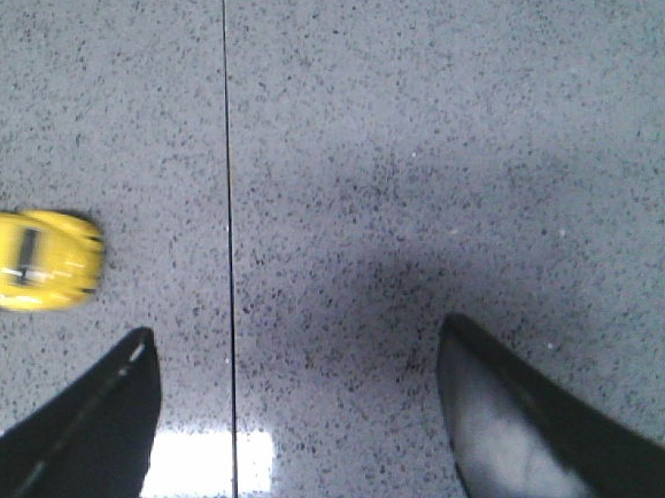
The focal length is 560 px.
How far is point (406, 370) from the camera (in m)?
0.266
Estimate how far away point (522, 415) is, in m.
0.078
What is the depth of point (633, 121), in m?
0.293
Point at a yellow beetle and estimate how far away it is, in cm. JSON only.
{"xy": [25, 259], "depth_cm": 24.5}
